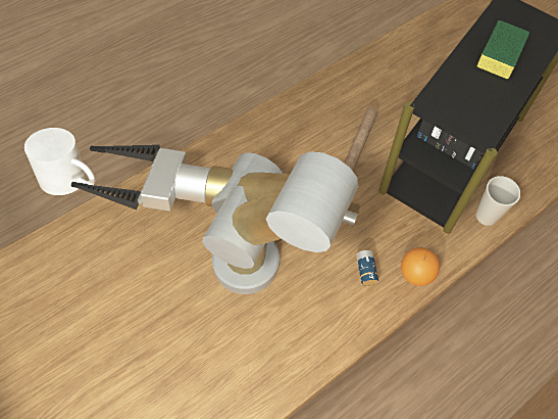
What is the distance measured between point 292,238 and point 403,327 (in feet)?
4.414

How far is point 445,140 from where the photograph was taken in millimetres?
1038

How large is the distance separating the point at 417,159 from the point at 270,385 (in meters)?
0.485

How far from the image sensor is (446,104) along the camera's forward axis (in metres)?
0.952

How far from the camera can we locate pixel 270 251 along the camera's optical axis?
3.563ft

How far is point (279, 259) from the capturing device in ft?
3.552

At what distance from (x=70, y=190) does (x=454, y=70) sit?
2.357 feet

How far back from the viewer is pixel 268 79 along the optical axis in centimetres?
257.2

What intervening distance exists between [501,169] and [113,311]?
84.2cm

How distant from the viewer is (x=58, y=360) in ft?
3.363

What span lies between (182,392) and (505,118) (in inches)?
28.30

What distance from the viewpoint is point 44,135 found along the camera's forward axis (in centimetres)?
104.5

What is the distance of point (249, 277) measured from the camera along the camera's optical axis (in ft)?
3.481

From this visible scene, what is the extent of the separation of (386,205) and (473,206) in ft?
0.609

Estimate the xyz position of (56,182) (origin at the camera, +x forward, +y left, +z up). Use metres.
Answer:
(1.049, 0.389, 0.047)

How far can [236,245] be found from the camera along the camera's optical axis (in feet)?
2.999

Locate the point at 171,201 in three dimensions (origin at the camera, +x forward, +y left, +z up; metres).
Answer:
(1.029, 0.187, 0.013)

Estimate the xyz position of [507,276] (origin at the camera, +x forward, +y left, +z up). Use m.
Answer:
(2.114, -0.865, -0.253)
